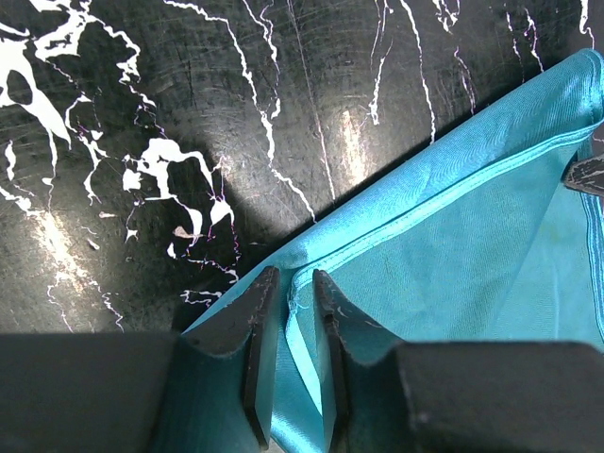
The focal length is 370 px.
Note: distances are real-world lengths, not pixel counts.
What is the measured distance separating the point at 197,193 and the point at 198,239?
0.72 inches

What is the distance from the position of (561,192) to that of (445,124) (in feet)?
0.31

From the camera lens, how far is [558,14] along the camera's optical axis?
0.18 meters

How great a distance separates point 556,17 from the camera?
7.25 inches

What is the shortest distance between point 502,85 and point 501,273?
102 millimetres

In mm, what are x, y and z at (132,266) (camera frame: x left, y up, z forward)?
(65, -14, 140)

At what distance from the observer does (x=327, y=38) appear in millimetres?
144

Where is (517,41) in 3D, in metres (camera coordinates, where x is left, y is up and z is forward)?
(-0.105, 0.093, 0.179)

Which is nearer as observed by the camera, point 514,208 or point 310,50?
point 310,50

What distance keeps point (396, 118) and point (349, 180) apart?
0.04 metres

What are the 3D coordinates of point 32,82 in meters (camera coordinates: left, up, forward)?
(0.085, 0.046, 0.114)

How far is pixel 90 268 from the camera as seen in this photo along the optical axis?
13.5 centimetres

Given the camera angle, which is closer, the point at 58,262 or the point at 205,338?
the point at 205,338

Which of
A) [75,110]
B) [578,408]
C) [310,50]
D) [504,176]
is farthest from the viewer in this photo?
[504,176]

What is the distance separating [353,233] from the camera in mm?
163

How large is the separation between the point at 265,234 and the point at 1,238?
0.302ft

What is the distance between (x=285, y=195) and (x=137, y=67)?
0.233 feet

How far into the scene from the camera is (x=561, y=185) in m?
0.21

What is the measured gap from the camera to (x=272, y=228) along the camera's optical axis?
15.7cm

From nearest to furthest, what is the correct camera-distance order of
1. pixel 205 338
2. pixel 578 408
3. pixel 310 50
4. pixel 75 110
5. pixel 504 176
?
pixel 578 408, pixel 205 338, pixel 75 110, pixel 310 50, pixel 504 176

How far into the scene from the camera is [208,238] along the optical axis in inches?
5.83

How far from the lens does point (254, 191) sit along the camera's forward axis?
0.492 feet

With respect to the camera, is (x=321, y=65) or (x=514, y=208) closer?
(x=321, y=65)
